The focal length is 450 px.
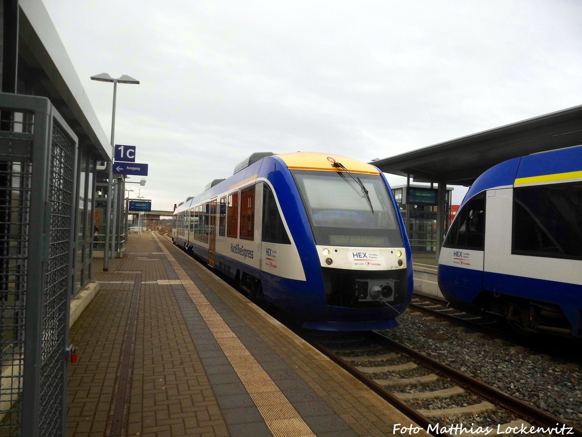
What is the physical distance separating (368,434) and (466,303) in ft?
18.5

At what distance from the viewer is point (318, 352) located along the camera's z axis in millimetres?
5543

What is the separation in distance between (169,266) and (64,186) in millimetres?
14065

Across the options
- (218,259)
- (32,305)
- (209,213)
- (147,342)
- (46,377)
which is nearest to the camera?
(32,305)

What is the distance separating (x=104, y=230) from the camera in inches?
765

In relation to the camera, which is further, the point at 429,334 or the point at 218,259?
the point at 218,259

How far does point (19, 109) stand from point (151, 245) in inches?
1256

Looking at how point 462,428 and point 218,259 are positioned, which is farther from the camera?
point 218,259

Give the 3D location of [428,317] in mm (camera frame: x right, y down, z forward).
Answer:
(2852, 2050, 9383)

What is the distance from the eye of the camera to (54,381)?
8.91 feet

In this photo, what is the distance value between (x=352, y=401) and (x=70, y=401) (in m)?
2.49

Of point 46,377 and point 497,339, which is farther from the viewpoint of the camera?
point 497,339

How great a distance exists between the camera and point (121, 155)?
15.3m

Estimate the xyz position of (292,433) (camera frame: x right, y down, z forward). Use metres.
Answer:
(0.01, 1.64, 3.47)

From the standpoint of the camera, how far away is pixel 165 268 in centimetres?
1562

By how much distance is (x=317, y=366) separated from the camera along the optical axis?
16.6 feet

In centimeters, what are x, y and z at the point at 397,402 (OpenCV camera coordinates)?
(106, 182, 448)

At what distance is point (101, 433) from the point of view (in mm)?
3412

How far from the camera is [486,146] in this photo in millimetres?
11766

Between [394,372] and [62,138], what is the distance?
4.90m

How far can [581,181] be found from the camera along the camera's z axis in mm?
6145

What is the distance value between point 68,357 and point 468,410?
12.8 feet

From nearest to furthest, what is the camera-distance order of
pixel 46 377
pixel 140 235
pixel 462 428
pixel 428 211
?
pixel 46 377
pixel 462 428
pixel 428 211
pixel 140 235
